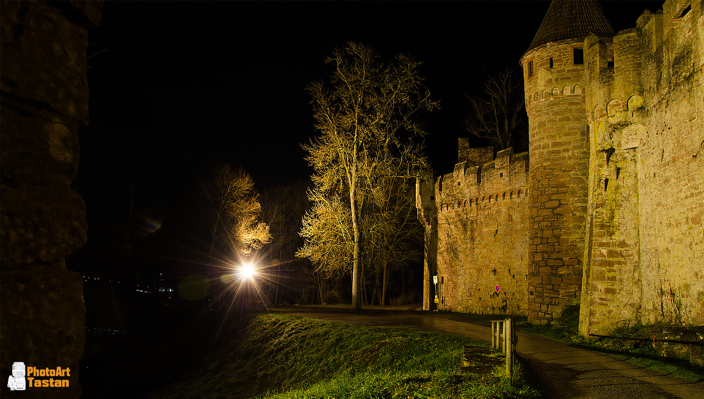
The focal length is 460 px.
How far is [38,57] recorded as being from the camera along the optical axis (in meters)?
2.29

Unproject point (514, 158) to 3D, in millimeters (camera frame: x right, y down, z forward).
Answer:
(6855, -1711, 19234)

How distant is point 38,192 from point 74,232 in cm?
28

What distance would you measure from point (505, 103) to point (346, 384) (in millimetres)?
28159

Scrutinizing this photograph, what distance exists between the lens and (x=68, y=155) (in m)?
2.44

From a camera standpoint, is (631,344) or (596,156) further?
(596,156)

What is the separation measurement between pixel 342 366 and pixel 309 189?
38.6 ft

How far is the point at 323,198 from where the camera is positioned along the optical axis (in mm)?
21234

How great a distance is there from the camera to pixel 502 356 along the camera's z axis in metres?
8.50

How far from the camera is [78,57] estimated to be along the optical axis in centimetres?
252

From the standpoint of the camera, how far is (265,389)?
12.9 metres

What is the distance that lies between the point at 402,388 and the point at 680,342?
5370 mm

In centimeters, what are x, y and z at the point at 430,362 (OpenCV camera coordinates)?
(172, 358, 1001)

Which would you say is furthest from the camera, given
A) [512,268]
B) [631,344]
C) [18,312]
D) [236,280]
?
[236,280]

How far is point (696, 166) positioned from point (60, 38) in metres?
10.8

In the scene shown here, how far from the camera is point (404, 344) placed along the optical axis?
11656 mm

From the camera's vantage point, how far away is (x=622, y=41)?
12148 millimetres

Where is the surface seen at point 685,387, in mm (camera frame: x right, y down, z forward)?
(5118, 2892, 7004)

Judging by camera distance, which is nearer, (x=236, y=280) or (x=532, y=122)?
(x=532, y=122)

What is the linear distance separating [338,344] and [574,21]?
43.0 feet

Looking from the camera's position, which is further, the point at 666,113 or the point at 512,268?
the point at 512,268

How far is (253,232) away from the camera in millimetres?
31344

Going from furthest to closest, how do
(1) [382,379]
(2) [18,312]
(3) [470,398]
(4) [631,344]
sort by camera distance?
(4) [631,344] → (1) [382,379] → (3) [470,398] → (2) [18,312]
